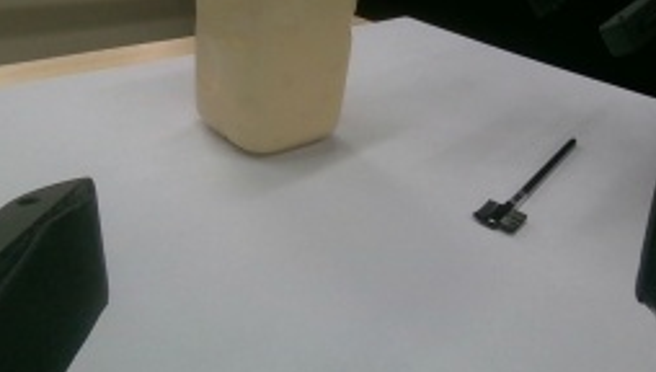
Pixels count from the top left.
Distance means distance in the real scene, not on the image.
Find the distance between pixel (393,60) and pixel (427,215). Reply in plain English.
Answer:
A string stretched from pixel (393,60) to pixel (427,215) would measure 28 cm.
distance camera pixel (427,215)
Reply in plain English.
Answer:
The estimated depth of pixel (427,215) from the camera is 33 cm.
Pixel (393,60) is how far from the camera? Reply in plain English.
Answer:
The camera sees pixel (393,60) at a depth of 57 cm.
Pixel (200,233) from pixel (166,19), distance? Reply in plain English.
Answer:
Pixel (200,233) and pixel (166,19) are 163 cm apart.
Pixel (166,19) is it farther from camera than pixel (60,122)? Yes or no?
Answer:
Yes.
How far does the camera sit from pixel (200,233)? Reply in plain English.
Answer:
Along the camera's viewing axis, pixel (200,233) is 29 cm out.
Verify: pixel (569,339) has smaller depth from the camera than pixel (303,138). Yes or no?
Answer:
Yes.
